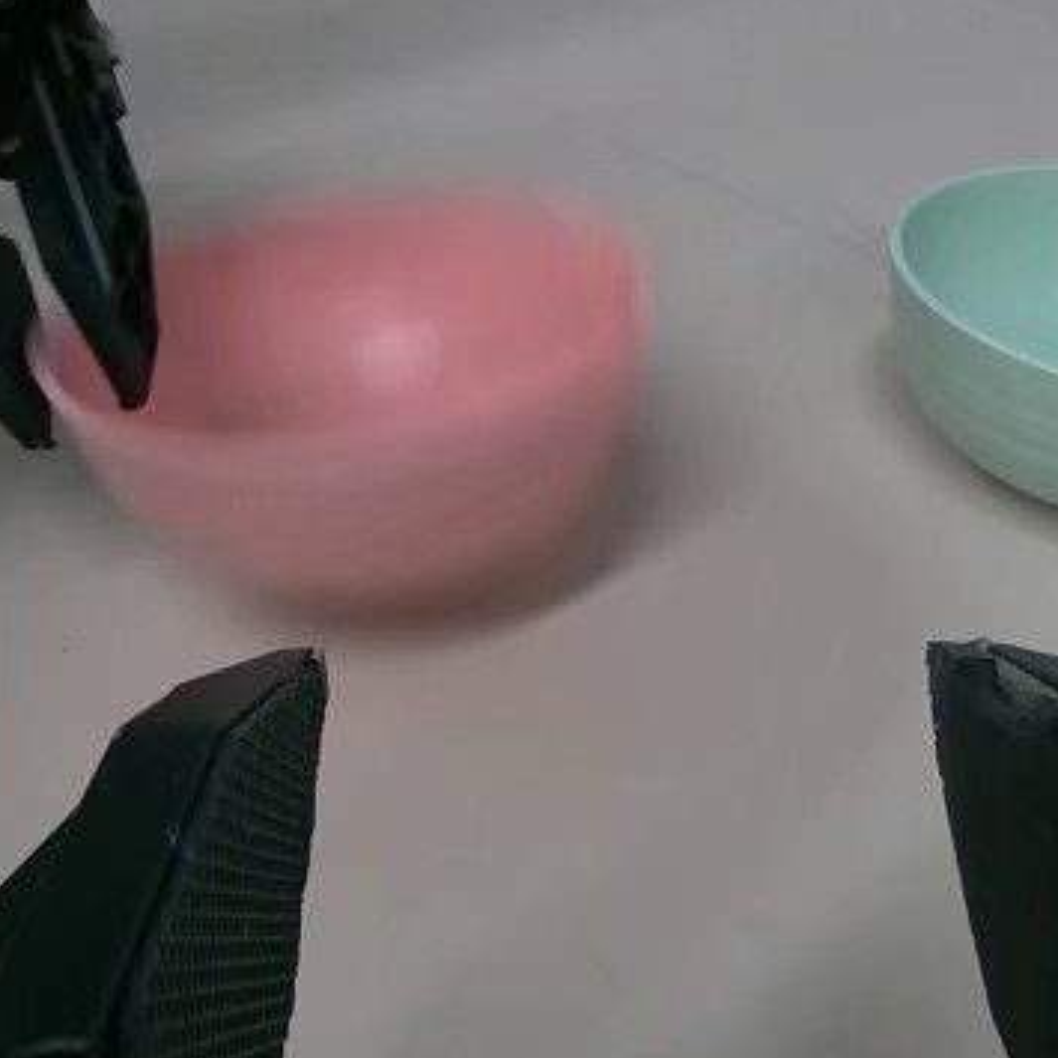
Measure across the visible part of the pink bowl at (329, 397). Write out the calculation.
Physical size ~ 11.7 cm
Edge pixels: (49, 397), (630, 397)
Size in the image = 630 - 49 = 581 px
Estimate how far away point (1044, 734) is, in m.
0.078
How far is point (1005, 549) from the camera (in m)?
0.295
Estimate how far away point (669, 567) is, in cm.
28.1
